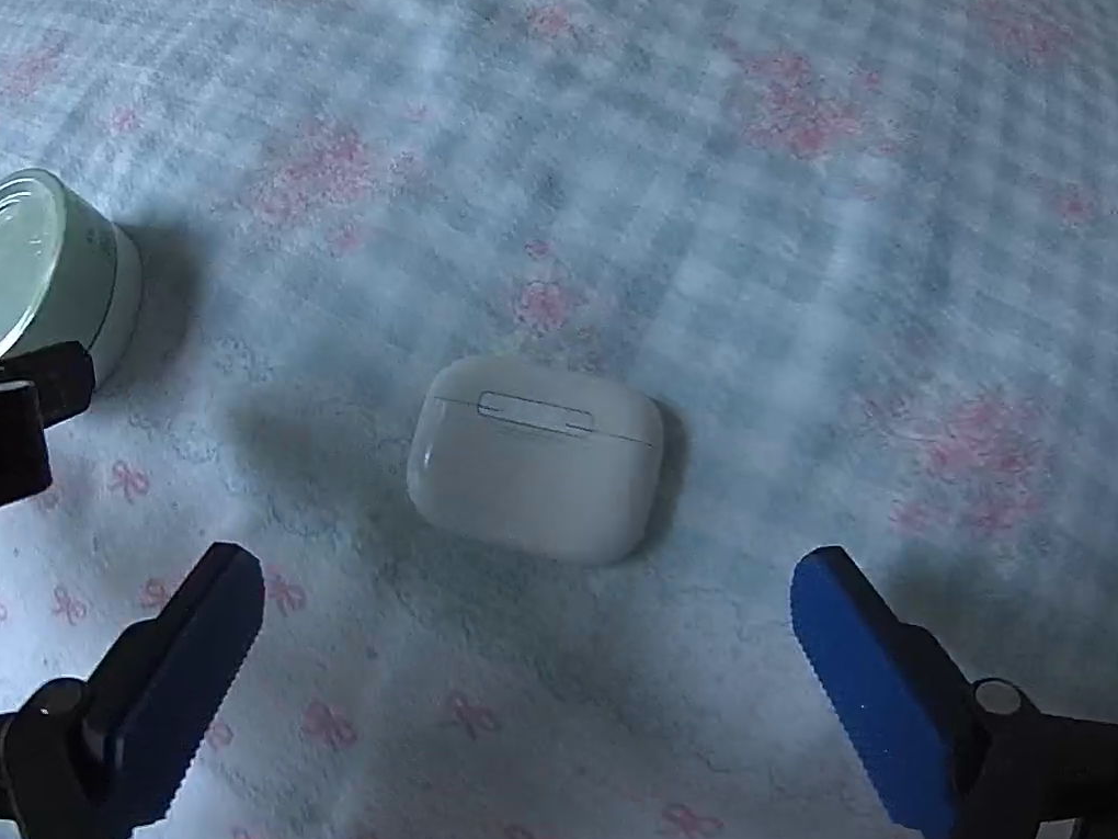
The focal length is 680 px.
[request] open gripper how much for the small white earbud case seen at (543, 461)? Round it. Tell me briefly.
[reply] Something like 2 inches.
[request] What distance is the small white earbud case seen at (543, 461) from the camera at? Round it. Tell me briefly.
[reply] 6 inches, roughly.
